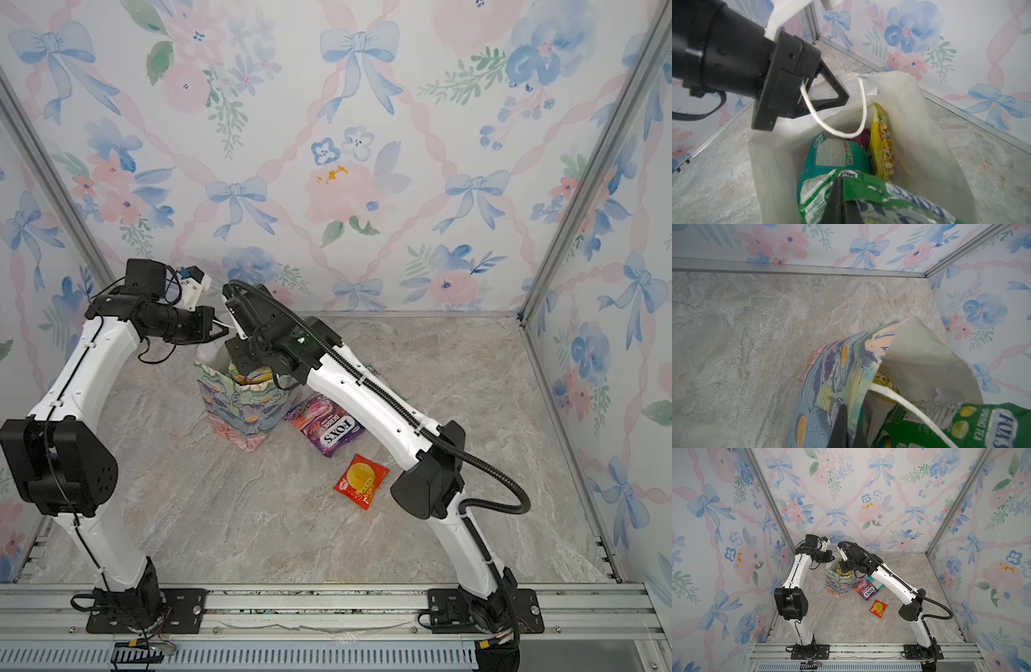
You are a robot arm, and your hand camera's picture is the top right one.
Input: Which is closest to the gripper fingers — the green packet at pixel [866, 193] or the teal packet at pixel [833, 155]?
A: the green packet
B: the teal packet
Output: A
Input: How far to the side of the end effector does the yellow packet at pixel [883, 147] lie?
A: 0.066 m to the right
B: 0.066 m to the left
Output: A
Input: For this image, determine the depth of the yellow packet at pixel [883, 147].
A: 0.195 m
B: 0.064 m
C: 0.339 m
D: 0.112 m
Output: A
